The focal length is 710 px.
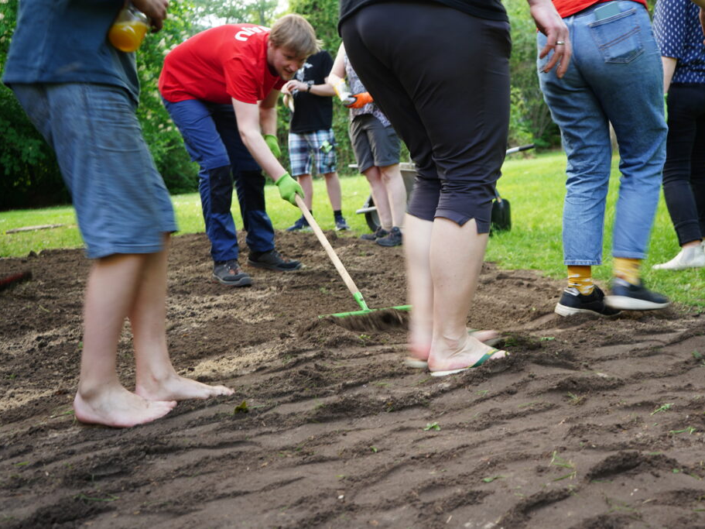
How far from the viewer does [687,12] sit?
3.90m

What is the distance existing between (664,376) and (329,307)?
1.88 meters

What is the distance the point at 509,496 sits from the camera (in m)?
1.56

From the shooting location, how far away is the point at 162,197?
2170 mm

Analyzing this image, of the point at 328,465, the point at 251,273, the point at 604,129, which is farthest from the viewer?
the point at 251,273

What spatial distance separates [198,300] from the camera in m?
4.17

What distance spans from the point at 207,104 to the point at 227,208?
68 cm

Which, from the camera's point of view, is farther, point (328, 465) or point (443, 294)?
point (443, 294)

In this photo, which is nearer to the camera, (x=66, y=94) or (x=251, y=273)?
(x=66, y=94)

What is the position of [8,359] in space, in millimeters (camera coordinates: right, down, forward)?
(-1486, 411, 3110)

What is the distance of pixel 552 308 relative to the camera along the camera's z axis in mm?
3497

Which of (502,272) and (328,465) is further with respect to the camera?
(502,272)

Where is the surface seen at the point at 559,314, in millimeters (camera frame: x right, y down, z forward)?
(956, 233, 3273)

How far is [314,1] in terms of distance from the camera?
63.3ft

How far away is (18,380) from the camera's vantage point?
283cm

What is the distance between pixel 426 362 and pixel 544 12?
4.22 feet

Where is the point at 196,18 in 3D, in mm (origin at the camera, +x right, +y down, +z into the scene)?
(-8398, -13298, 38677)

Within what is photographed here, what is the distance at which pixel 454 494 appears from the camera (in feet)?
5.22

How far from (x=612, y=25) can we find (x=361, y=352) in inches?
67.6

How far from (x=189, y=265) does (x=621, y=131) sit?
335 cm

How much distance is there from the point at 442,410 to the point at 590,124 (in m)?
1.73

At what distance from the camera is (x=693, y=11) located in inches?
154

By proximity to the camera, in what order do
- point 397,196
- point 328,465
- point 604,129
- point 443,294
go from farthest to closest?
1. point 397,196
2. point 604,129
3. point 443,294
4. point 328,465
